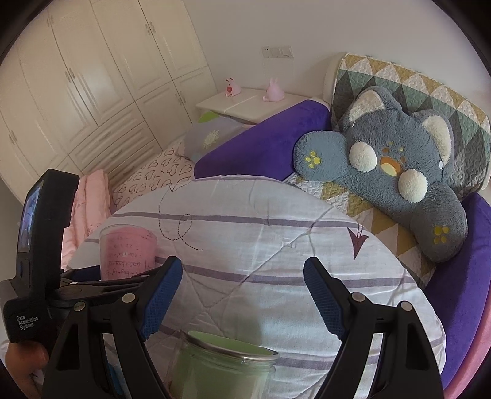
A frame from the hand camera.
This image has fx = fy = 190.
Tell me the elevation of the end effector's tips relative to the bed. 0.040m
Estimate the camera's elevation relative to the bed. 0.159m
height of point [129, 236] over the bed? 0.048m
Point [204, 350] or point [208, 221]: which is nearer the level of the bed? point [208, 221]
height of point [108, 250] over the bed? 0.054m
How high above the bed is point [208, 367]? 0.061m
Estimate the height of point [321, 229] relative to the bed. 0.000m
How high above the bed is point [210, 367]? 0.060m
